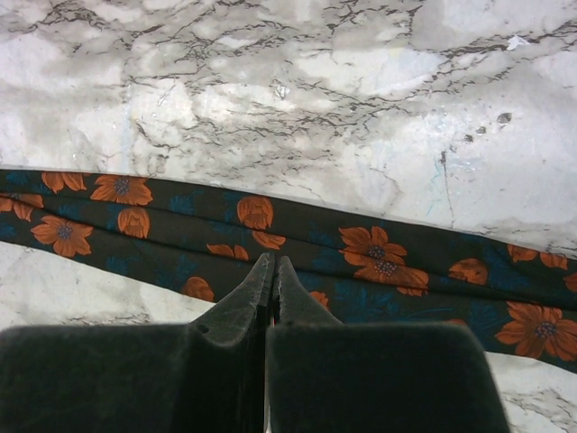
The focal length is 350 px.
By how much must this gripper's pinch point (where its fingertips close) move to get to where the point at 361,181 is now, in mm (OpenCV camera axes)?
(46, -41, 54)

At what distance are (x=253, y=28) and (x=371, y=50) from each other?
0.067m

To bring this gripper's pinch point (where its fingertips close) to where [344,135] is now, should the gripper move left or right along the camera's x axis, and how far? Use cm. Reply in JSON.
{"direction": "right", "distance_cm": 3.6}

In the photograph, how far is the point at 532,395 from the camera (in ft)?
0.688

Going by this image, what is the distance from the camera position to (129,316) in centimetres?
24.7

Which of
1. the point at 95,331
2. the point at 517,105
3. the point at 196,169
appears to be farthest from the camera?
the point at 196,169

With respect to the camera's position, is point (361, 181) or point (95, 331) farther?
point (361, 181)

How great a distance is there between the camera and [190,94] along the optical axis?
0.210 m

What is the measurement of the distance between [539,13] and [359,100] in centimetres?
9.5

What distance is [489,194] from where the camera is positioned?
0.192 metres

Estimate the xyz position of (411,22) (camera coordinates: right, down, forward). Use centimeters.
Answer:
(6.3, -10.3, 18.3)

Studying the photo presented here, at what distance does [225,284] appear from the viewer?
0.718 ft

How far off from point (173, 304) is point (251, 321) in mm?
177

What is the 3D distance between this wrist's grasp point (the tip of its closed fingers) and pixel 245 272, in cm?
7.2

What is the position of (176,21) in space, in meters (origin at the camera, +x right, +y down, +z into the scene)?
(-0.067, -0.115, 0.203)

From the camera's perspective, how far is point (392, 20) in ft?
0.605

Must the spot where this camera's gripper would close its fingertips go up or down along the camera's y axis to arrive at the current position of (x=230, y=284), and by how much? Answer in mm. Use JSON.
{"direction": "down", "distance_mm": 21}

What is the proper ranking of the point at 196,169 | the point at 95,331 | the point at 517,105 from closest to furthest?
the point at 95,331 < the point at 517,105 < the point at 196,169

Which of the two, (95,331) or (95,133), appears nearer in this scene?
(95,331)

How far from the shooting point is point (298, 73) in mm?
197

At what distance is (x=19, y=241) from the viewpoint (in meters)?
0.241

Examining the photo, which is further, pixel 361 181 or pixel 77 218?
pixel 77 218

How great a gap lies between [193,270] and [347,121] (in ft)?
0.427

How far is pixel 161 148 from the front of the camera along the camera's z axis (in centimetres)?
21.9

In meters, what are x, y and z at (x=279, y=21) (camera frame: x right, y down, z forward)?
(-0.006, -0.109, 0.194)

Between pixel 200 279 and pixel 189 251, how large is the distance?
0.062ft

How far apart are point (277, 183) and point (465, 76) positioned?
0.383 ft
